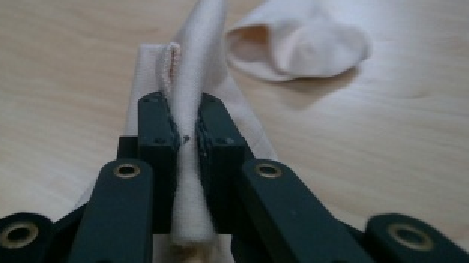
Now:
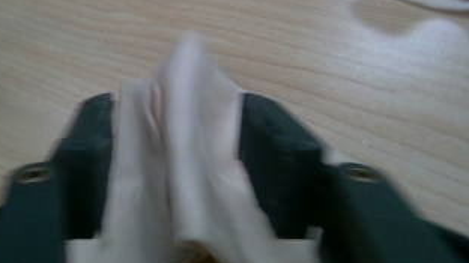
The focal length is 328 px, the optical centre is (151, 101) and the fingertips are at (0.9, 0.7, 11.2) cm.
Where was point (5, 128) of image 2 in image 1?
out of view
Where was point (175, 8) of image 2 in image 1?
[79, 75]
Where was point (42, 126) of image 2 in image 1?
out of view
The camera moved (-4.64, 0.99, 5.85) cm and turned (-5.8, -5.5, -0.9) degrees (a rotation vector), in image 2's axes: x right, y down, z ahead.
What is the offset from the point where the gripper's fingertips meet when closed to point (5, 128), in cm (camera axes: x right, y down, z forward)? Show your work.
Same point in image 1: out of view, so can't triangulate
Estimated depth ≈ 16.5 cm
Right of the camera = (x - centre x) * depth / focal length = (5 - 151) * 16.5 / 328 = -7.3 cm
Down from the camera = (y - centre y) * depth / focal length = (128 - 101) * 16.5 / 328 = 1.4 cm
Offset = (right, down, depth) - fingertips = (-7.3, 1.4, 16.5) - (0.9, 0.7, 11.2) = (-8.2, 0.7, 5.3) cm
Between the fingers? no
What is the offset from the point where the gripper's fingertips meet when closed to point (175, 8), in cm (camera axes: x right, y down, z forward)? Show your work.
Same point in image 1: (79, 75)
Lens distortion: small
Corrected for the turn = (79, 75) rotated by (5.8, 5.5, 0.9) degrees = (111, 41)
Disparity in x = 111 - 175 = -64 px
Pixels from centre = 111 - 151 = -40 px
Depth = (focal length * move right - pixels from centre * move ahead) / disparity = (328 * (-4.64) - (-40) * 5.85) / (-64) = (-1521.92 - (-234)) / (-64) = -1287.92 / (-64) = 20.1 cm
Right of the camera = (x - centre x) * depth / focal length = (175 - 151) * 20.1 / 328 = 1.5 cm
Down from the camera = (y - centre y) * depth / focal length = (8 - 101) * 20.1 / 328 = -5.7 cm
Offset = (right, down, depth) - fingertips = (1.5, -5.7, 20.1) - (0.9, 0.7, 11.2) = (0.6, -6.4, 8.9) cm
Between the fingers? no
